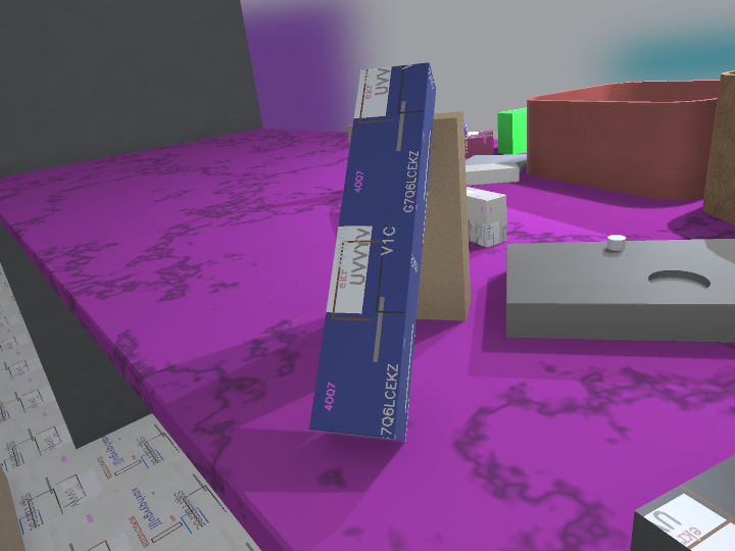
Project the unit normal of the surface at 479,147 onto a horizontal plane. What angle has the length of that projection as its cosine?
Around 0 deg.
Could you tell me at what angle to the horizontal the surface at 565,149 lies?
Around 90 deg.
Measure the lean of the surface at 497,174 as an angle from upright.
Around 1 deg.
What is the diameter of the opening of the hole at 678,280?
Around 1.4 inches.
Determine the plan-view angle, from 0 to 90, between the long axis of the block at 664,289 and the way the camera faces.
Around 74 deg.
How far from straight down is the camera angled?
Around 68 deg.
